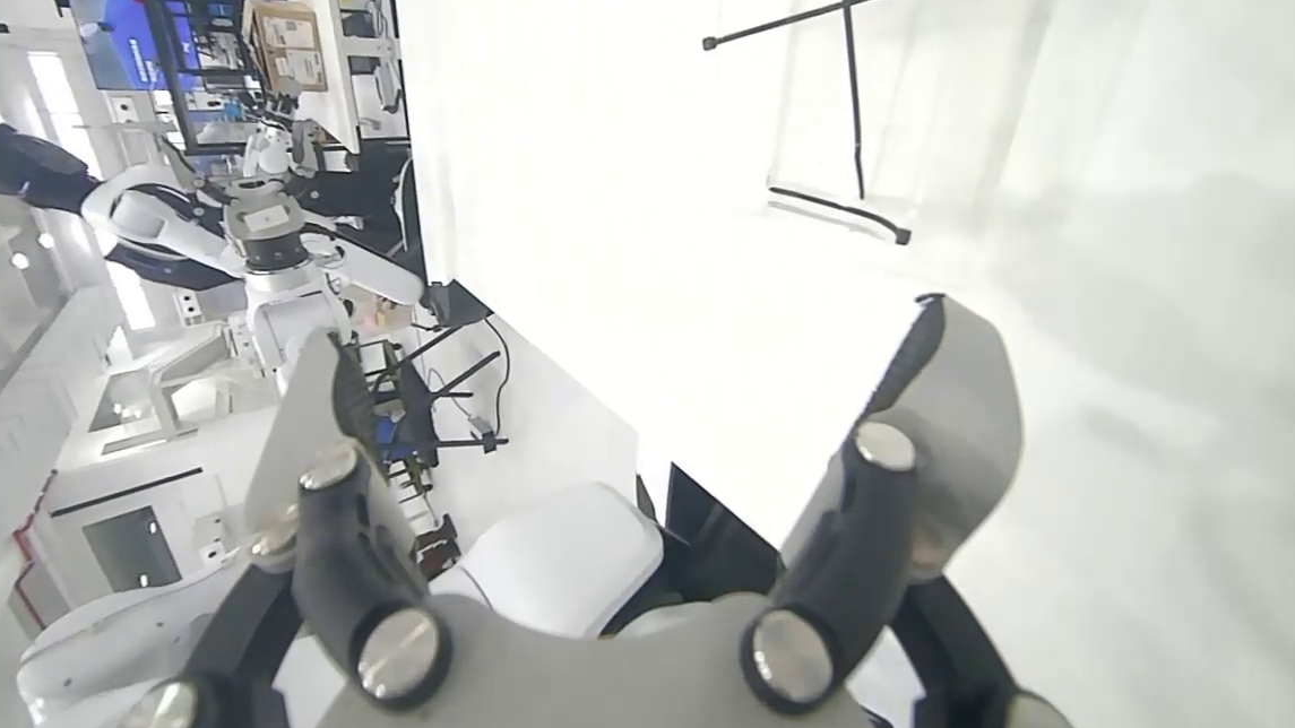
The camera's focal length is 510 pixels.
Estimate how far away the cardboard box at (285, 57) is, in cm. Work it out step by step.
Physical size ~ 26.9 cm
Opposite edges: (276, 0), (292, 94)
Apparent size = sqrt((292 - 276)**2 + (94 - 0)**2) = 95 px
Distance = focal length * physical size / apparent size = 510 * 26.9 / 95 = 144.4 cm
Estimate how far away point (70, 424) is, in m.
4.682
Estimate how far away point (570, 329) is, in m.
0.448
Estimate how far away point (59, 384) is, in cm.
464.8
